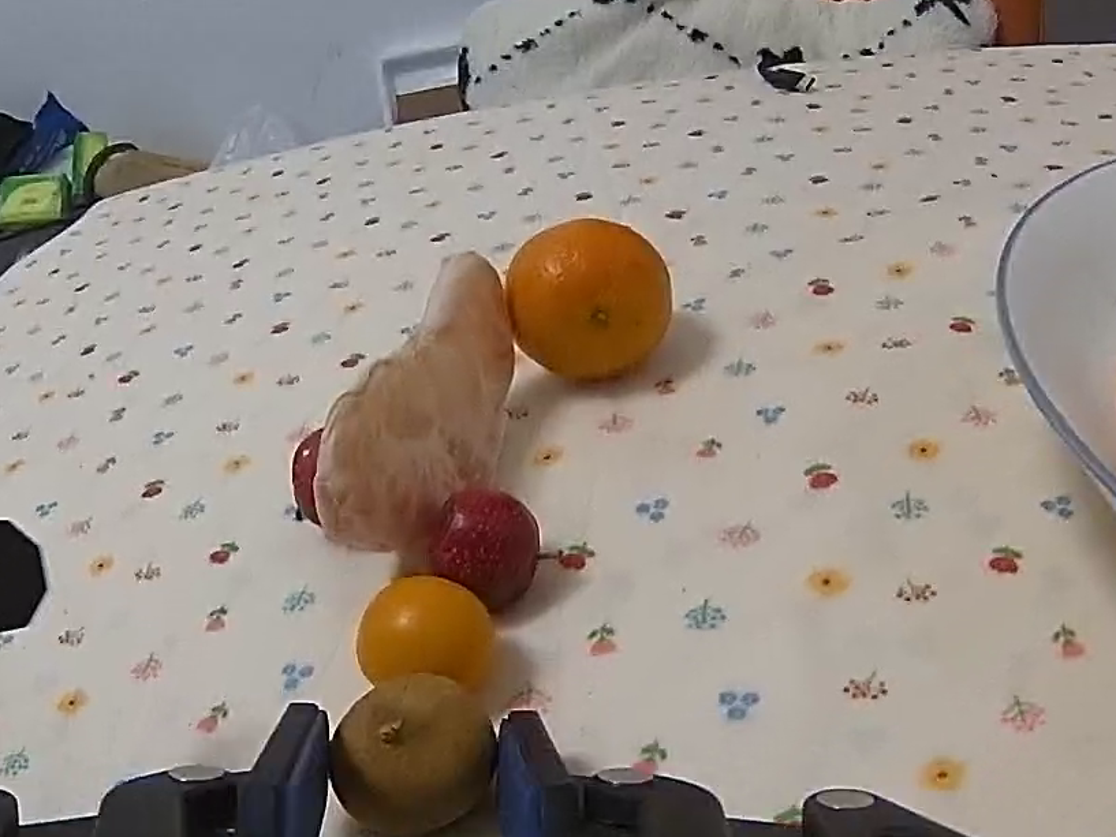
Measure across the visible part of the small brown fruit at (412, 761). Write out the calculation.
Real size ~ 2.3 cm
Opposite edges: (412, 675), (412, 836)
Apparent size = 836 - 675 = 161 px
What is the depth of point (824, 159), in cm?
35.1
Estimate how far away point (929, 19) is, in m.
0.656
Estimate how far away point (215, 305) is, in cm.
38.5
